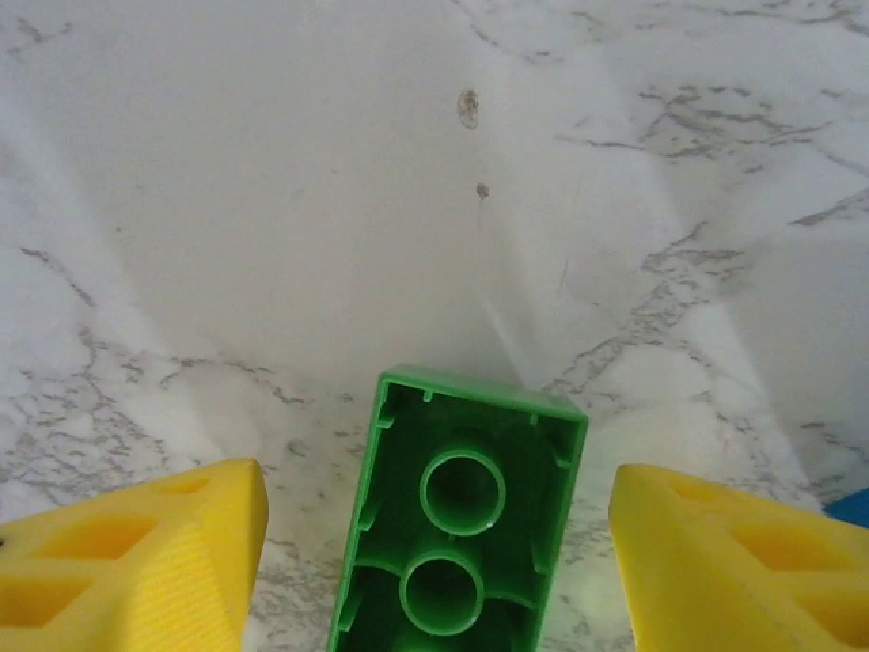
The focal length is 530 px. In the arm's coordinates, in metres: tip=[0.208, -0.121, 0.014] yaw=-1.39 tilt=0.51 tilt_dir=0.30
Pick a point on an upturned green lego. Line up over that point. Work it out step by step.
Upturned green lego: at (459, 523)
Where the gripper would land: (438, 489)
Offset right in the picture ≈ 0.004 m
Offset up in the picture ≈ -0.002 m
Picture right, in the arm's axes = (cos(yaw), sin(yaw)) = (cos(-1.39), sin(-1.39)) = (0.180, -0.984)
Picture up, in the arm's axes = (-sin(yaw), cos(yaw)) = (0.984, 0.180)
Move = offset right × picture right + offset up × picture up = 0.004 × (0.180, -0.984) + (-0.002) × (0.984, 0.180) = (-0.001, -0.004) m
Goal = tip + move = (0.208, -0.121) + (-0.001, -0.004) = (0.207, -0.125) m
Distance to move = √((-0.001)² + (-0.004)²) = 0.004 m
Already lined up (within 0.02 m)? 0.004 < 0.02, so yes
